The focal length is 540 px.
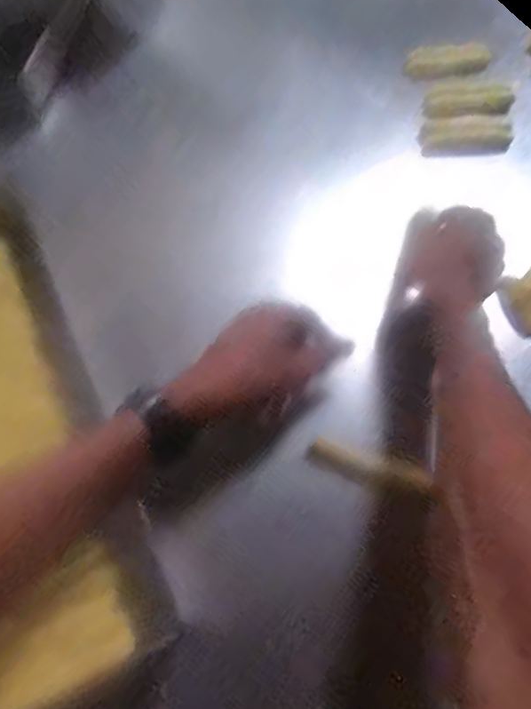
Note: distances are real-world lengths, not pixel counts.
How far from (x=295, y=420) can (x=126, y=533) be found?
0.17m

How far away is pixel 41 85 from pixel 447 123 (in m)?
0.45

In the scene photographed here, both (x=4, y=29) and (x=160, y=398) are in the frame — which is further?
(x=4, y=29)

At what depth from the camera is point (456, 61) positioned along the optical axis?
62.2 centimetres

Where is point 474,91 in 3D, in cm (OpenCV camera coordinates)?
(24.3, -30.5, 61.9)

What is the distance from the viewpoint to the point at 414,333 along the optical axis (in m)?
0.42

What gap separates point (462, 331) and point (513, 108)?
1.236ft

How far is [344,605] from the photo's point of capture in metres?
0.39

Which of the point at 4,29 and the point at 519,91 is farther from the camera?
the point at 519,91

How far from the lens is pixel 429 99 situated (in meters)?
0.61

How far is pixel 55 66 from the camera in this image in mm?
582

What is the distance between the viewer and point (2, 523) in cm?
31.7

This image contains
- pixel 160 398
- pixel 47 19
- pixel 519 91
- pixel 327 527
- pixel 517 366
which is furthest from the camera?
pixel 519 91

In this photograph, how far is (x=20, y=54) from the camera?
1.806 feet

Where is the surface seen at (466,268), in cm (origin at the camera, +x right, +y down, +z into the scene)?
(15.9, -6.8, 42.3)

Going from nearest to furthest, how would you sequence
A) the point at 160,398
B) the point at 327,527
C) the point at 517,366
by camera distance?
the point at 160,398, the point at 327,527, the point at 517,366

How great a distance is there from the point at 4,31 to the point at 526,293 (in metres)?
0.57

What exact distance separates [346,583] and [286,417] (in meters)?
0.14

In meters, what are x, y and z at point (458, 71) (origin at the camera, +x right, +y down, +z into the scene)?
(0.228, -0.333, 0.628)

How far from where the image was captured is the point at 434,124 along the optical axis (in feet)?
1.98

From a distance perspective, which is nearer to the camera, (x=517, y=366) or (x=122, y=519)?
(x=122, y=519)

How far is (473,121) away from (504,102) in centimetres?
4.7

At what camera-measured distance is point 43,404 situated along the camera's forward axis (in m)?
0.53
